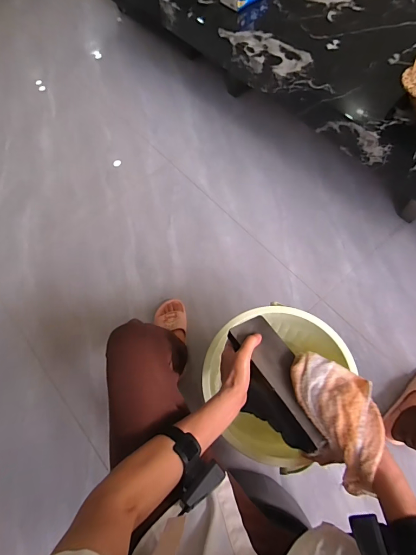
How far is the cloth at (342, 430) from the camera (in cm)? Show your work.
Endpoints: (320, 355), (354, 496)
Physical size: about 22.2 cm
Apparent size = sqrt((354 - 320)^2 + (496 - 355)^2) = 145 px
Focal length: about 330 px
Distance from the camera = focal length * physical size / apparent size = 330 * 22.2 / 145 = 50.5 cm
